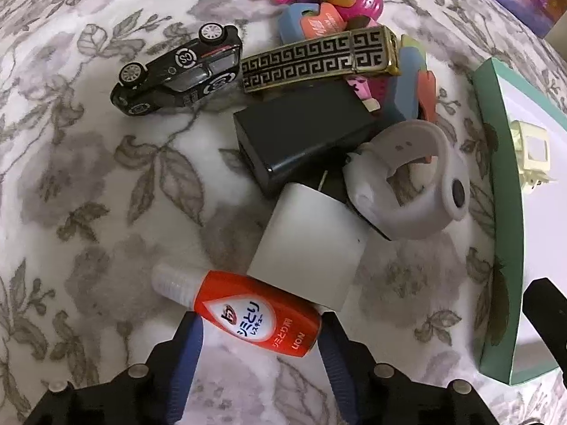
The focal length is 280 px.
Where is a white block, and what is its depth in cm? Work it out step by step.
Pixel: (309, 253)
Edges: (296, 295), (338, 201)
Span in pixels = sqrt((338 - 296)**2 + (295 - 201)**2) = 103 px
True span ~ 4.0 cm
Depth = focal length * true span / span in pixels = 280 * 4.0 / 103 = 10.9 cm
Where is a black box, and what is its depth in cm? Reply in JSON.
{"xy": [304, 131], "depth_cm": 9.5}
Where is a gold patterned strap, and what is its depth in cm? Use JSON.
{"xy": [318, 59], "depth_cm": 9.7}
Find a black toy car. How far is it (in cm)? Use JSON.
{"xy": [178, 72], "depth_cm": 10.9}
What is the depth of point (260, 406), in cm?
12.5
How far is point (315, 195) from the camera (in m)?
0.106
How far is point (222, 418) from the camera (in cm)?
12.3
